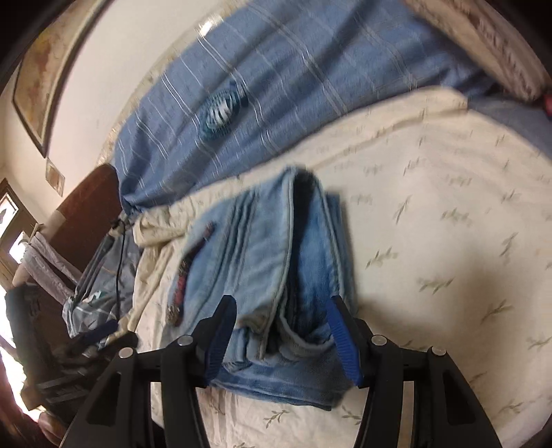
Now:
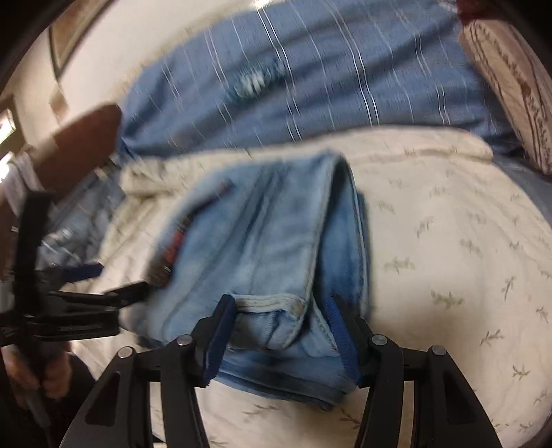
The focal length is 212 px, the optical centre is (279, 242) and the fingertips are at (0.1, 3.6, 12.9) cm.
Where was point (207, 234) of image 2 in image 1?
[200, 274]
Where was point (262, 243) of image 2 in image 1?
[239, 272]
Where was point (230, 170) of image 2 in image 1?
[212, 210]
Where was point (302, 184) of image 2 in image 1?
[267, 208]
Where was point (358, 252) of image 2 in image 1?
[332, 257]
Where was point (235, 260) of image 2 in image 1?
[224, 291]
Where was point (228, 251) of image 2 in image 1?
[217, 284]
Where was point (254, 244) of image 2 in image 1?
[233, 274]
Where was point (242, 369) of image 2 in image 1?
[250, 382]
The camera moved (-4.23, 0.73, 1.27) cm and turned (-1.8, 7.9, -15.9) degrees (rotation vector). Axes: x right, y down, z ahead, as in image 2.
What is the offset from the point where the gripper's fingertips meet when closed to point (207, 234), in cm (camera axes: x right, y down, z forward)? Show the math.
Same point in image 1: (200, 274)
Lens distortion: small
Without the rotation = (200, 274) rotated by (1.8, -7.9, 15.9) degrees = (160, 241)
Disparity in x = 160 - 207 = -47 px
Pixels from centre = 160 - 279 = -119 px
Depth = (focal length · move right - pixels from centre · move ahead) / disparity = (212 · (-4.23) - (-119) · 1.27) / (-47) = (-896.76 - (-151.13)) / (-47) = -745.63 / (-47) = 15.9 cm
Right of the camera ≈ -5.7 cm
Down from the camera ≈ -0.6 cm
Offset = (right, down, depth) - fingertips = (-5.7, -0.6, 15.9) - (0.1, 3.6, 12.9) = (-5.8, -4.2, 3.0) cm
Between the fingers? no
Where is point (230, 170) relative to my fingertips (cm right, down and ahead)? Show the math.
Same point in image 1: (212, 210)
Lens distortion: small
Without the rotation = (212, 210) rotated by (1.8, -7.9, 15.9) degrees = (191, 179)
Disparity in x = 191 - 230 = -39 px
Pixels from centre = 191 - 279 = -88 px
Depth = (focal length · move right - pixels from centre · move ahead) / disparity = (212 · (-4.23) - (-88) · 1.27) / (-39) = (-896.76 - (-111.76)) / (-39) = -785 / (-39) = 20.1 cm
Right of the camera ≈ -4.9 cm
Down from the camera ≈ -7.3 cm
Offset = (right, down, depth) - fingertips = (-4.9, -7.3, 20.1) - (0.1, 3.6, 12.9) = (-5.0, -10.9, 7.2) cm
Between the fingers? no
